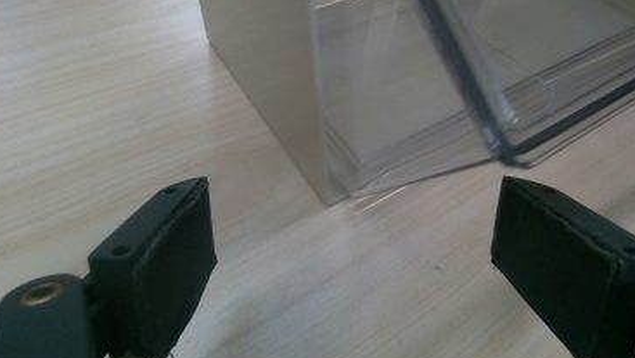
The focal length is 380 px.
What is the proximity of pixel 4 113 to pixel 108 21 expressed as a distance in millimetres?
79

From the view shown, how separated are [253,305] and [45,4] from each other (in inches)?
8.84

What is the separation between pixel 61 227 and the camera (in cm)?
14.2

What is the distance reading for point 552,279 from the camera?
0.254 feet

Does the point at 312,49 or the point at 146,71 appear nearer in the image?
the point at 312,49

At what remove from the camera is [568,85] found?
20.0 cm

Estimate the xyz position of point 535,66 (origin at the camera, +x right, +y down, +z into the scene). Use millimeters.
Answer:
(122, -63, 209)

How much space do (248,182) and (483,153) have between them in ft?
0.35

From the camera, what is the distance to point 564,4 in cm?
24.8

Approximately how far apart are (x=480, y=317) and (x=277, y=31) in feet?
0.39

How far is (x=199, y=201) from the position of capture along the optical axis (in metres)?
0.09

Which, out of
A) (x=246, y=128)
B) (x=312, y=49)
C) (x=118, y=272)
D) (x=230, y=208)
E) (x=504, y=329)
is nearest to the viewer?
(x=118, y=272)

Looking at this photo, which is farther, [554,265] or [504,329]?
[504,329]

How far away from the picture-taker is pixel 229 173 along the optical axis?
0.16 metres

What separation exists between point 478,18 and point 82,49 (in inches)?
9.14

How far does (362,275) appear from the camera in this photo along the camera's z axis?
13.8 cm

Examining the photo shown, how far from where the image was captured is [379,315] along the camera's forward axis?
130mm

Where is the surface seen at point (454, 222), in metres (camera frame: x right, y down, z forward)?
(0.055, 0.018, 0.153)

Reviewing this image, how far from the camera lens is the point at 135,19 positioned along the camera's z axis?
218mm

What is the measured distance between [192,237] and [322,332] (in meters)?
0.06

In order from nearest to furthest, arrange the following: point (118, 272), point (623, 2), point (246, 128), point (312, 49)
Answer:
point (118, 272)
point (312, 49)
point (246, 128)
point (623, 2)

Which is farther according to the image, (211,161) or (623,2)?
(623,2)

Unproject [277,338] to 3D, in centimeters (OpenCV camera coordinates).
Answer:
(-1.3, 5.3, 12.4)
